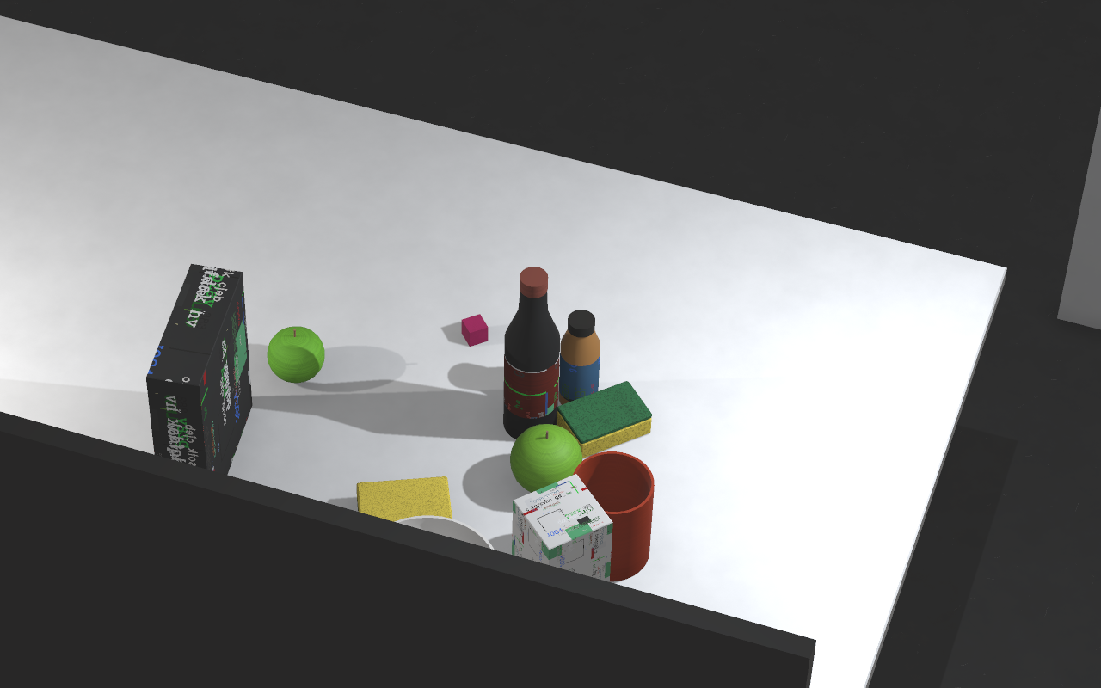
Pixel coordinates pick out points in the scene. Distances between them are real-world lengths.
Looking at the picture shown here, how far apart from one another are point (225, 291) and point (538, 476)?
38.7 cm

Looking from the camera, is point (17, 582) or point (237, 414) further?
point (237, 414)

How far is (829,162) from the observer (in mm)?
5057

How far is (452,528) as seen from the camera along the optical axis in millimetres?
3225

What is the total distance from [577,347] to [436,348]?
0.677 feet

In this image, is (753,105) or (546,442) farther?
(753,105)

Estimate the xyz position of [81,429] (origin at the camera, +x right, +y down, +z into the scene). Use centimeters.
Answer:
(-51.8, 9.4, 335.7)

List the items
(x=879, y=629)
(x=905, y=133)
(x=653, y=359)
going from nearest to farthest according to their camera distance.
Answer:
(x=879, y=629)
(x=653, y=359)
(x=905, y=133)

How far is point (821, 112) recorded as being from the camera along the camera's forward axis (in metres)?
5.143

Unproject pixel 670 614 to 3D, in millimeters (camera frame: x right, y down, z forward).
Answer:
(97, 218, 2448)

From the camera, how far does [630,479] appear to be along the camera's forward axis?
3224 mm

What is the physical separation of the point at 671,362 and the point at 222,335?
1.796ft

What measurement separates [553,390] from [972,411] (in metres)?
1.513

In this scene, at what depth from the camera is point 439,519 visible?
322.2cm

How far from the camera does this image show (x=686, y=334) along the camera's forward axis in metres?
3.477

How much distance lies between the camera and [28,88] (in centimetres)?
373.8

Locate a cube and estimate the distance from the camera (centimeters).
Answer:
(475, 330), 344.2 centimeters

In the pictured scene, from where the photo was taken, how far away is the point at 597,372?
336.1 cm
